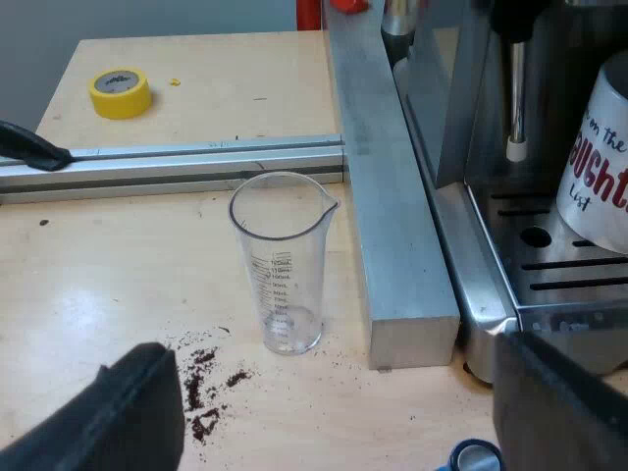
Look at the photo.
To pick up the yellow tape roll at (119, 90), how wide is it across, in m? Somewhere near 0.052m.
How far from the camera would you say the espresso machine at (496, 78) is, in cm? Depth: 35.9cm.
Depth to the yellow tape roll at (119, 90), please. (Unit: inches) It's roughly 22.0in from the lens.
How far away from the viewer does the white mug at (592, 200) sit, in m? Around 0.351m.
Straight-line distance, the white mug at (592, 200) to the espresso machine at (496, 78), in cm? Best guess: 9.2cm.
